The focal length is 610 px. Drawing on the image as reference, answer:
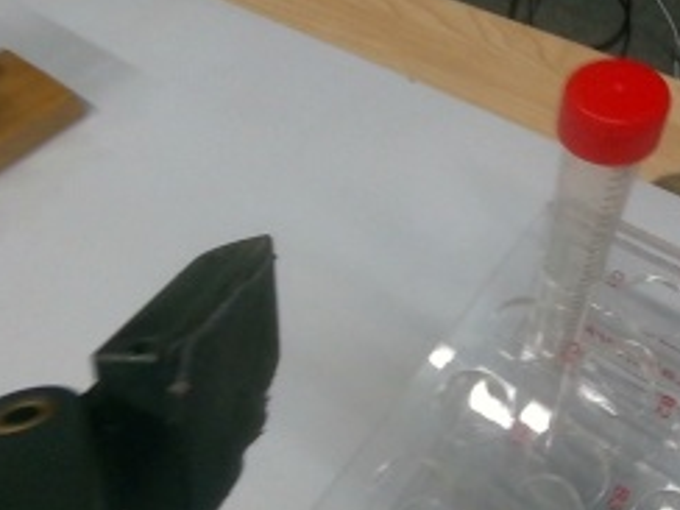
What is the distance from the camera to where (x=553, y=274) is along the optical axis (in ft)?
0.49

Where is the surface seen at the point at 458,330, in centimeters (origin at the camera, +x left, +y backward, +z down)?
(-4.5, -22.5, 2.8)

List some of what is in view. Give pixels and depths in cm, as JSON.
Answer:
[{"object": "red-capped tube", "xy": [600, 207], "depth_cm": 12.4}]

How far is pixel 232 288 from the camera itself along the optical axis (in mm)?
80

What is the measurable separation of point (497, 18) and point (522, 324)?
227 millimetres

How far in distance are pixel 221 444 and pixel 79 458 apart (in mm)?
20

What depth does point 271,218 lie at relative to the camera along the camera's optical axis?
272 mm

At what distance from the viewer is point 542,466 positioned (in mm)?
187

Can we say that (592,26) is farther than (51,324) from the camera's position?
Yes

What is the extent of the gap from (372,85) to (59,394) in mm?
269

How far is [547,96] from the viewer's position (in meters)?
0.32

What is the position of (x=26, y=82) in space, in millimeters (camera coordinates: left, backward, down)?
(158, -333, -89)

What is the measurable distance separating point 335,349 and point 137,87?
19.9cm

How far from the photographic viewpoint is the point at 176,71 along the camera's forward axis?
0.35 metres

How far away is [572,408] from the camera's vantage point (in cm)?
19.6

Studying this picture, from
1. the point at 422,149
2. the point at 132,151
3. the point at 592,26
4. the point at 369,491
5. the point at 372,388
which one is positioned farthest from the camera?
the point at 592,26

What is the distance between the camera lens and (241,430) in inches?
3.25

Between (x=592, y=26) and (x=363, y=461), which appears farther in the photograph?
(x=592, y=26)
